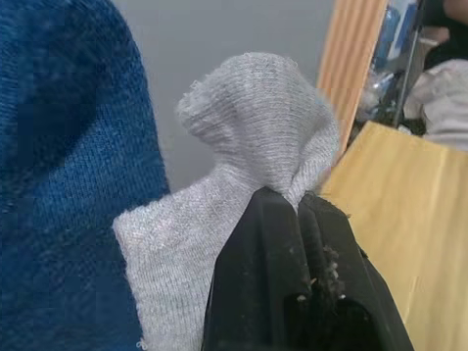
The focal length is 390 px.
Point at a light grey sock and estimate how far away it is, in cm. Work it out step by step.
Pixel: (266, 124)
Endpoints: (143, 326), (295, 64)
Apparent size = √((295 - 143)² + (326 - 64)²) = 303 px
True size ≈ 7.6 cm
Depth = focal length × true size / apparent size = 390 × 7.6 / 303 = 9.8 cm
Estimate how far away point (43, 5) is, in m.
0.071
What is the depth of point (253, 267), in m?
0.066
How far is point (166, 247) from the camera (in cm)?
9.9
